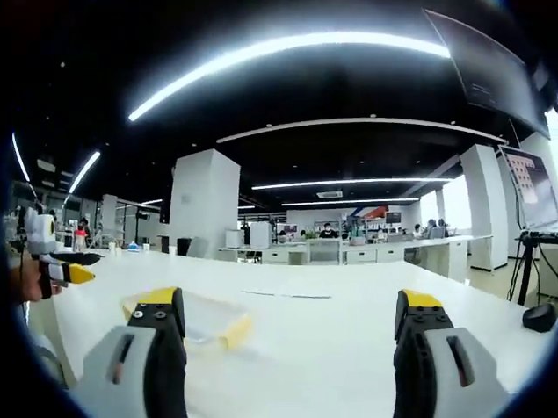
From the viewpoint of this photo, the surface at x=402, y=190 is 5.17 meters away.
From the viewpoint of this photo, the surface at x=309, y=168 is 4.42 meters away.
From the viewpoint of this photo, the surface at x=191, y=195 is 3.22 meters away.
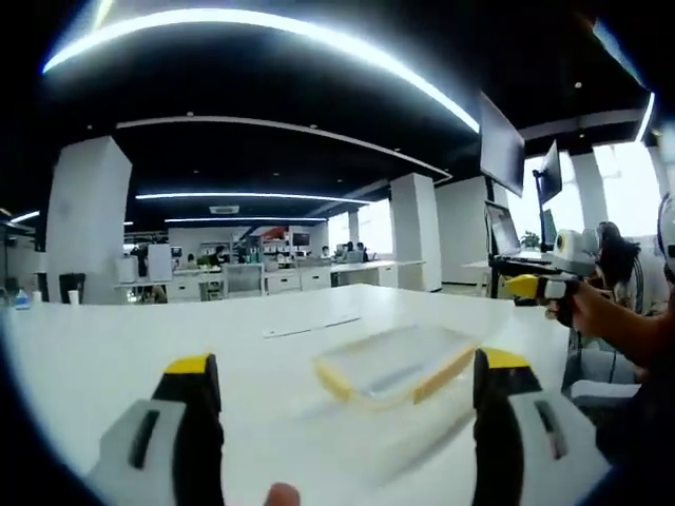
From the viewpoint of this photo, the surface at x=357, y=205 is 6.13 meters away.
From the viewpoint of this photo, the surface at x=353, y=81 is 1.94 meters away.
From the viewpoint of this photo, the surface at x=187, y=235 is 5.21 meters away.
